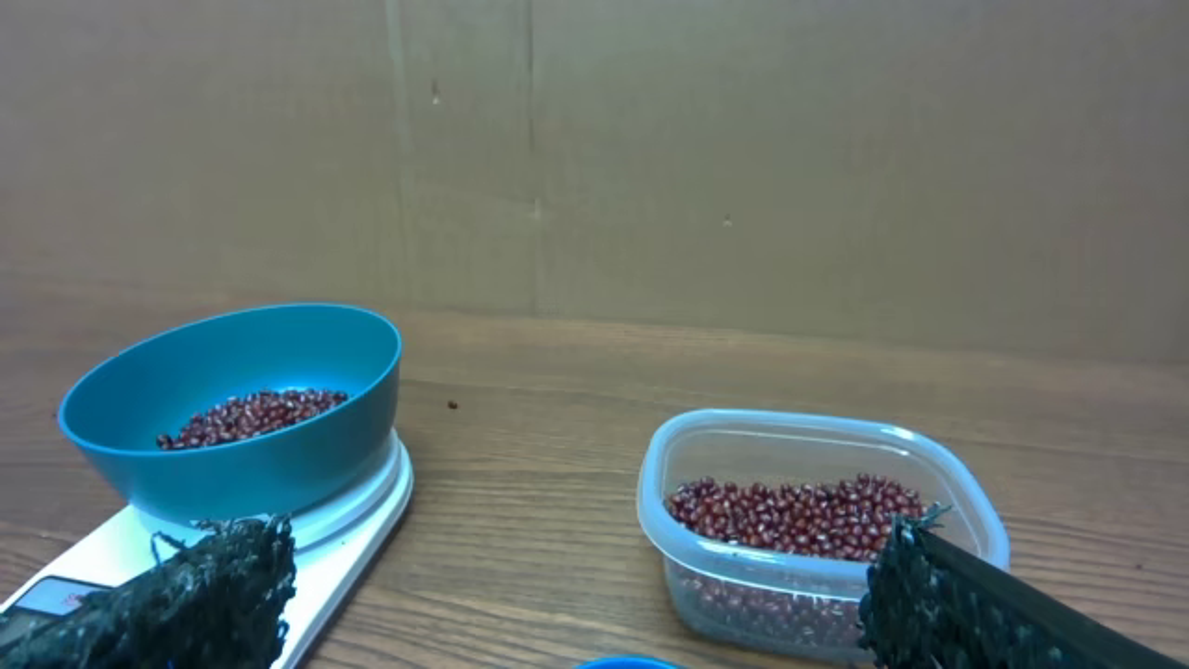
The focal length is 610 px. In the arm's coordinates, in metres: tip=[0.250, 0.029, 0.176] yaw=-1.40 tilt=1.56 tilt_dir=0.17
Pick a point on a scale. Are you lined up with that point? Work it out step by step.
Scale: pixel (344, 528)
Going straight down, the gripper lands: below the picture
Error right in the picture ≈ -0.132 m
Error up in the picture ≈ 0.174 m
Picture right, in the arm's axes = (cos(yaw), sin(yaw)) = (cos(-1.40), sin(-1.40)) = (0.170, -0.985)
Picture up, in the arm's axes = (-sin(yaw), cos(yaw)) = (0.985, 0.170)
Move = error right × picture right + error up × picture up = -0.132 × (0.170, -0.985) + 0.174 × (0.985, 0.170) = (0.149, 0.160) m
Target = tip + move = (0.250, 0.029) + (0.149, 0.160) = (0.399, 0.189) m
Distance to move = √(0.149² + 0.160²) = 0.219 m
Lined up (within 0.02 m)? 0.219 ≥ 0.02, so no
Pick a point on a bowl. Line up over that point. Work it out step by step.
Bowl: pixel (283, 346)
Going straight down, the gripper lands: below the picture
Error right in the picture ≈ -0.211 m
Error up in the picture ≈ 0.293 m
Picture right, in the arm's axes = (cos(yaw), sin(yaw)) = (cos(-1.40), sin(-1.40)) = (0.170, -0.985)
Picture up, in the arm's axes = (-sin(yaw), cos(yaw)) = (0.985, 0.170)
Move = error right × picture right + error up × picture up = -0.211 × (0.170, -0.985) + 0.293 × (0.985, 0.170) = (0.253, 0.258) m
Target = tip + move = (0.250, 0.029) + (0.253, 0.258) = (0.503, 0.287) m
Distance to move = √(0.253² + 0.258²) = 0.361 m
Lined up already (within 0.02 m)? 0.361 ≥ 0.02, so no
